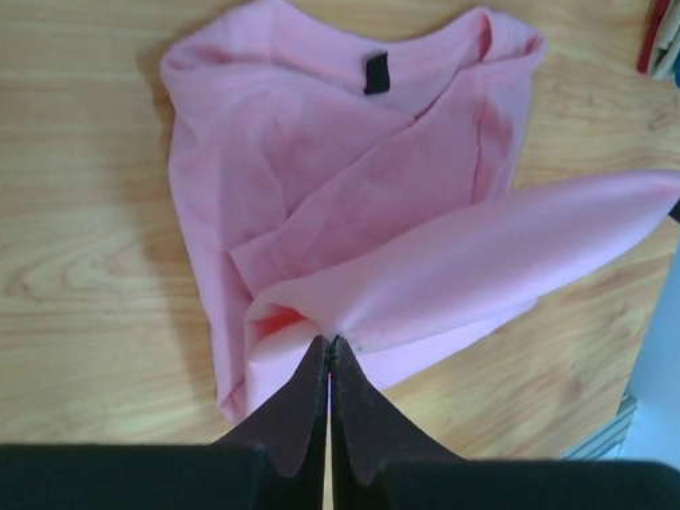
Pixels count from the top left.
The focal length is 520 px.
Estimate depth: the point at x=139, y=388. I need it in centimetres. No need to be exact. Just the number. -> 26
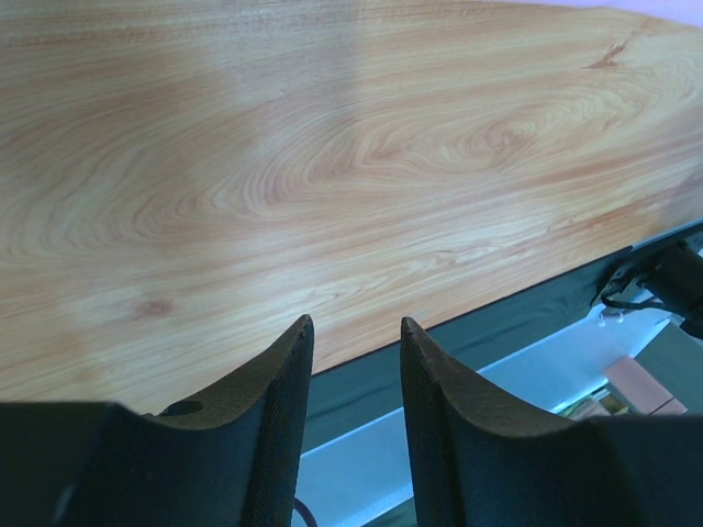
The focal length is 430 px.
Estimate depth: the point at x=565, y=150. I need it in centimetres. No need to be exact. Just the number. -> 26
